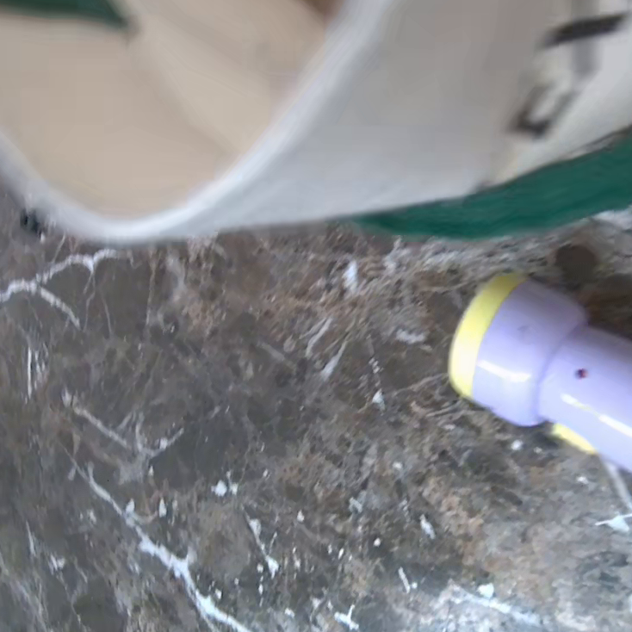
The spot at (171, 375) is 0.0 centimeters above the countertop.
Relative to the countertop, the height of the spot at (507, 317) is 4.3 centimeters.
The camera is 21.8 centimeters above the countertop.
